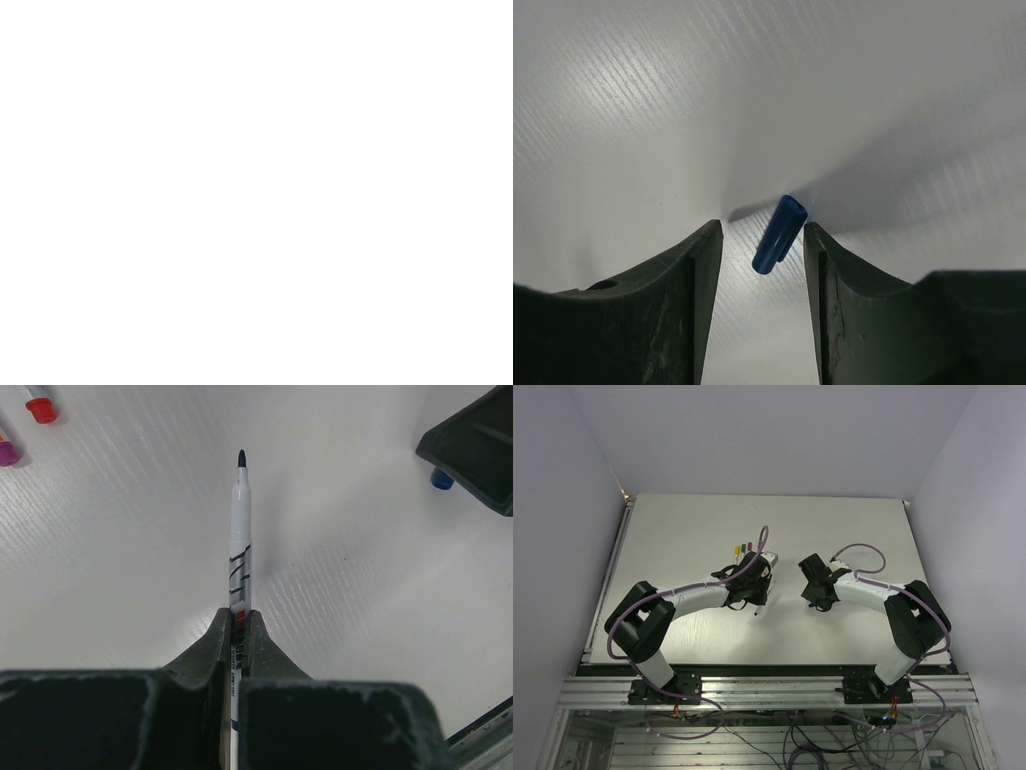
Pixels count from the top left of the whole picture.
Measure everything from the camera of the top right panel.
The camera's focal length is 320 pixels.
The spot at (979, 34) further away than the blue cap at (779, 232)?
No.

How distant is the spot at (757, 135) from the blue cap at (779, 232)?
4.5 centimetres.

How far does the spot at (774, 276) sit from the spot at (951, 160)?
9.8 centimetres.

